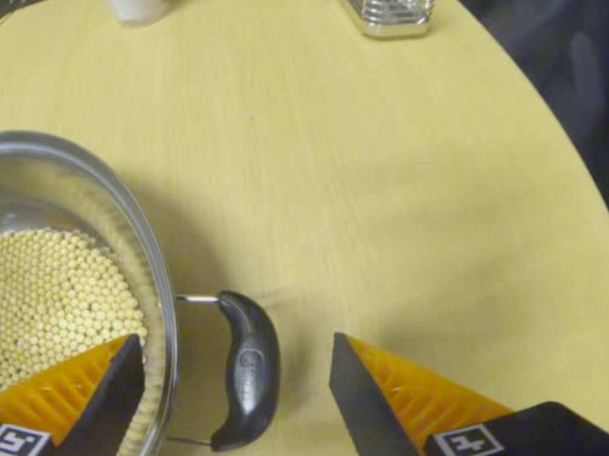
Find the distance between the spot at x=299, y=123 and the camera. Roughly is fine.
Approximately 29 cm.

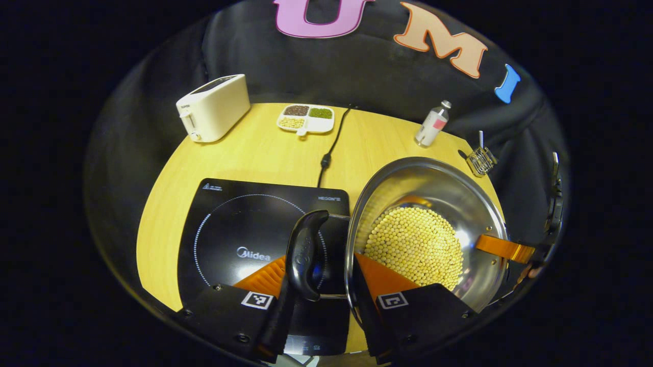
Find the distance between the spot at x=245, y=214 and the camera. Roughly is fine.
Approximately 22 cm.

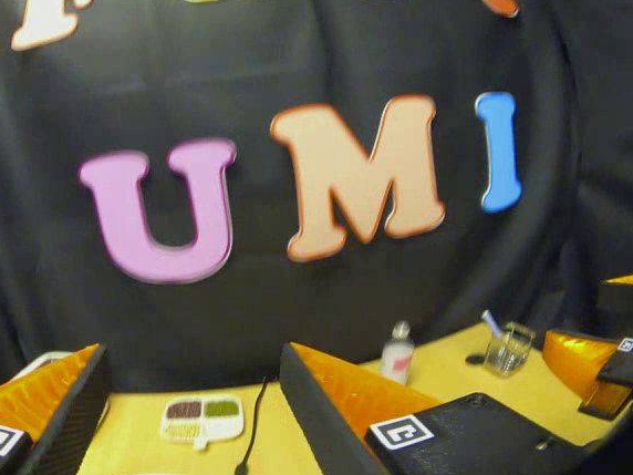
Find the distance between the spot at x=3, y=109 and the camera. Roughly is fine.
Approximately 46 cm.

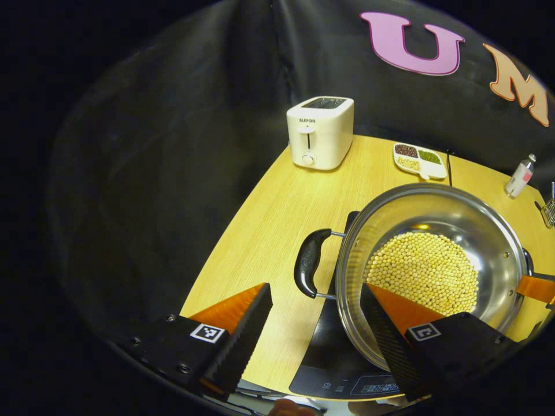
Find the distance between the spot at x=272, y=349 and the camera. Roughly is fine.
Approximately 19 cm.

